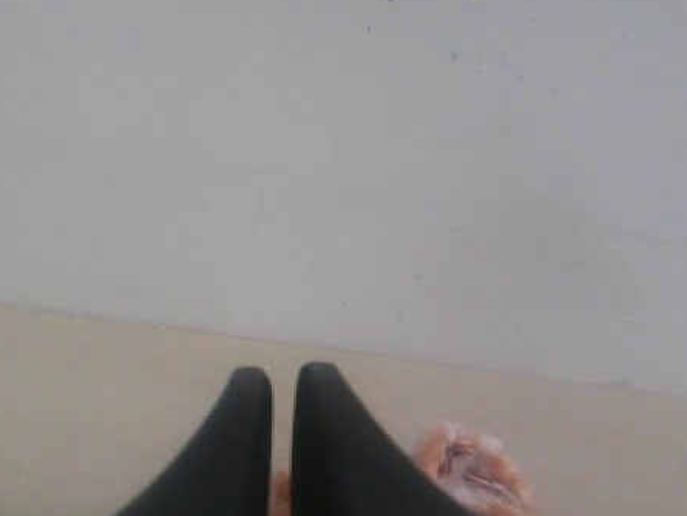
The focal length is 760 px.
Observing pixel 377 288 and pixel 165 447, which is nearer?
pixel 165 447

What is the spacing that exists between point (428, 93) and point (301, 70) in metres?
0.109

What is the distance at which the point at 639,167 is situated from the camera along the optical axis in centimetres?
69.2

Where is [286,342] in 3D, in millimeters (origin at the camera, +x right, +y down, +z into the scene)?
(-55, 81, 724)

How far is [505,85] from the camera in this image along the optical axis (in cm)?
65.5

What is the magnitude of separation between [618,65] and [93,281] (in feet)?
1.621

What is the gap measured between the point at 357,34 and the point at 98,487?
0.401 metres

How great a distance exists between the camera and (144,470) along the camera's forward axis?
49.8 centimetres

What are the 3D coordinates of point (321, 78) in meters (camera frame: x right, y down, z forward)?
(-0.018, -0.151, 0.639)

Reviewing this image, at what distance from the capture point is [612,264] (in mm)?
724

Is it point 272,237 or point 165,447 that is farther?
point 272,237

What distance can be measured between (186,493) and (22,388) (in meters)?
0.542

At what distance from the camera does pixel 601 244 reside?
716mm

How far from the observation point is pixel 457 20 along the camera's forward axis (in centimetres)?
63.3

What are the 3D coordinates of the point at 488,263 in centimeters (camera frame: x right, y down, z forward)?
(13.3, 0.5, 71.2)

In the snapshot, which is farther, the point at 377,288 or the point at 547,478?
the point at 377,288

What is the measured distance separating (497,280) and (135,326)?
0.342m

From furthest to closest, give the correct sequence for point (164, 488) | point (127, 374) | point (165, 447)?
point (127, 374) → point (165, 447) → point (164, 488)

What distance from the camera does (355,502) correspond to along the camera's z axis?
0.079 m

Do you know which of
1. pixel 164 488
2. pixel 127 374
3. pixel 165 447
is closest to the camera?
pixel 164 488

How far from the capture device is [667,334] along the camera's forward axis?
75.7 centimetres

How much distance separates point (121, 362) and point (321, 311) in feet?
0.625

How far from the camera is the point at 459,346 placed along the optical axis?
74.2 cm
